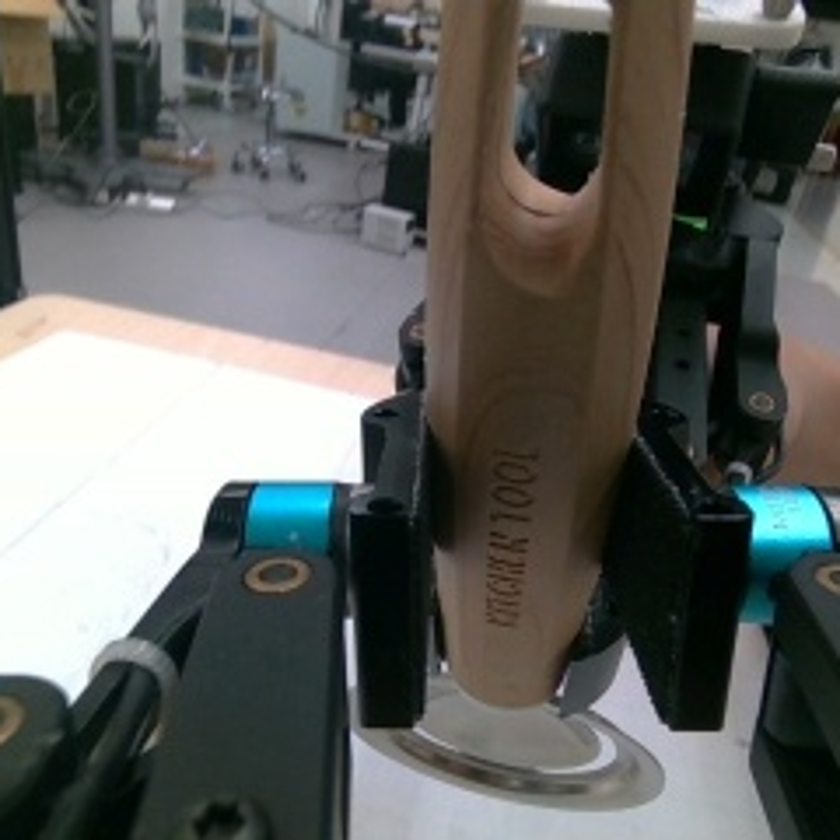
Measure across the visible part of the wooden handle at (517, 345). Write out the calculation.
Actual span ≈ 2.5 cm
Endpoints: (425, 337), (648, 358)
Apparent span = √((648 - 425)² + (358 - 337)²) = 224 px
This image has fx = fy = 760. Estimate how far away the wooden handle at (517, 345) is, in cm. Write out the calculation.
Depth = focal length · actual span / apparent span = 760 · 2.5 / 224 = 8.5 cm
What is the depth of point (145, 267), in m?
2.455
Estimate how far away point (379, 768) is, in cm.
29.0
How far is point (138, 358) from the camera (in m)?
0.556
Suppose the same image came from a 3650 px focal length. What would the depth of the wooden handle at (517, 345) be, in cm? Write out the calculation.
Depth = focal length · actual span / apparent span = 3650 · 2.5 / 224 = 40.7 cm
